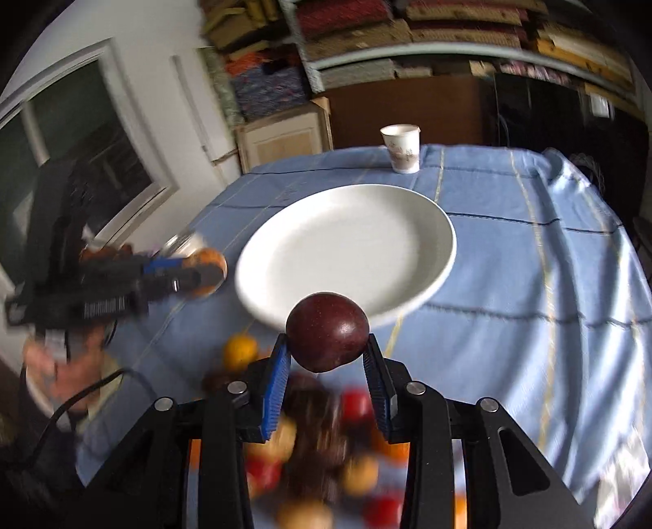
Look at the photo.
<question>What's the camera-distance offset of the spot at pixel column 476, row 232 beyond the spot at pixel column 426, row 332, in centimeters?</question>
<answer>6.8 cm</answer>
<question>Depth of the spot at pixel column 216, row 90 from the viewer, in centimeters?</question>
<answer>118.0 cm</answer>
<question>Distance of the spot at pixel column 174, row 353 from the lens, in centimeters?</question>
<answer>27.4 cm</answer>
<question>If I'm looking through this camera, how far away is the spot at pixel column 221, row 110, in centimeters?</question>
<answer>127.0 cm</answer>
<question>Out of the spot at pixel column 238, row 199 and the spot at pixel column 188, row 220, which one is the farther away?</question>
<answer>the spot at pixel column 188, row 220</answer>
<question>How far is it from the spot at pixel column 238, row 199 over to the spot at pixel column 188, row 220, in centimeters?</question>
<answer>99.9 cm</answer>
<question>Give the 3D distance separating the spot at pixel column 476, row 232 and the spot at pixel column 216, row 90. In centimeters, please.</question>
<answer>173.2 cm</answer>
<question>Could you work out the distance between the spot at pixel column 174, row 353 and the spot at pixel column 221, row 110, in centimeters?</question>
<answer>163.7 cm</answer>
